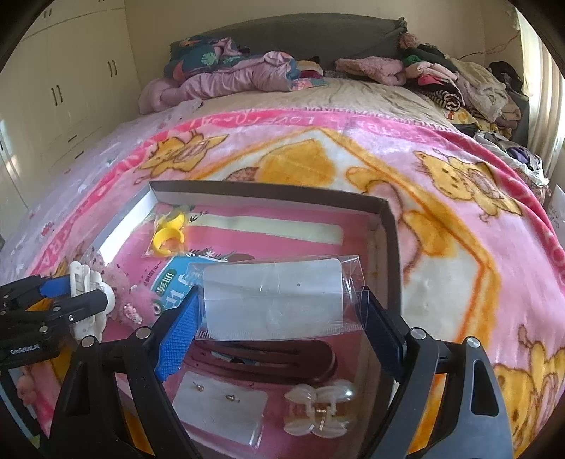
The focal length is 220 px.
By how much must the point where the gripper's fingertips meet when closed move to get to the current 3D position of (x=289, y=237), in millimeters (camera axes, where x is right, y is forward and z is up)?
(7, 82, 31)

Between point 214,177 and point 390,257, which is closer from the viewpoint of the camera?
point 390,257

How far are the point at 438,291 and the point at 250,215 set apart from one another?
20.6cm

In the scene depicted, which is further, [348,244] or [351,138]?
[351,138]

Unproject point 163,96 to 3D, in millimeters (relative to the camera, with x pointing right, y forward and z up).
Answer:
(-774, 1067, 892)

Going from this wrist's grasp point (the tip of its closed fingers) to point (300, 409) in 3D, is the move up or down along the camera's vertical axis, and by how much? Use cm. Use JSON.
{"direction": "down", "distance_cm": 7.1}

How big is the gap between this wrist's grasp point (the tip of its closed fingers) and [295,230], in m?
0.096

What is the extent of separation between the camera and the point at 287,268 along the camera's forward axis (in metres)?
0.102

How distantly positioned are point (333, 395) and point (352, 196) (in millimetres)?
166

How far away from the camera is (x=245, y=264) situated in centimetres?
10.4

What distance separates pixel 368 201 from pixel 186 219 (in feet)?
0.676

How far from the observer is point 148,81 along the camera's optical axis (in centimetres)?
180.1

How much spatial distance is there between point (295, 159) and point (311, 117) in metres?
0.231

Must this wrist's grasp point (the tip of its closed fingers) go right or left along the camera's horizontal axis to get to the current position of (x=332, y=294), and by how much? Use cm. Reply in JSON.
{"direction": "right", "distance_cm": 2.3}

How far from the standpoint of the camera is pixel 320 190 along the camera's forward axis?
20.5cm

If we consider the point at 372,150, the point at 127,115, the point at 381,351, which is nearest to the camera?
the point at 381,351

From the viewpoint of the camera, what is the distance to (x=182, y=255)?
0.680 feet

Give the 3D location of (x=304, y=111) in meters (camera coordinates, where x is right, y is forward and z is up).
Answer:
(0.063, 0.524, 0.326)

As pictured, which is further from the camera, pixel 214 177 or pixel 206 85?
pixel 206 85

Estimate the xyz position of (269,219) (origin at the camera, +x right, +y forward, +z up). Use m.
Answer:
(-0.013, 0.230, 0.013)

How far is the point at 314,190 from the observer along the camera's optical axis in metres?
0.207

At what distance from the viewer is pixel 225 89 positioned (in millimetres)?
998

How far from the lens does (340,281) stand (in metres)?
0.098

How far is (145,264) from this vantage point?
20.1cm

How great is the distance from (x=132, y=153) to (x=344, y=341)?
0.602 metres

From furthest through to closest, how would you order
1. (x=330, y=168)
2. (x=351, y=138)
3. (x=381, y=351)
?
1. (x=351, y=138)
2. (x=330, y=168)
3. (x=381, y=351)

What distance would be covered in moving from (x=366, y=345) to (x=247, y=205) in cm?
18.2
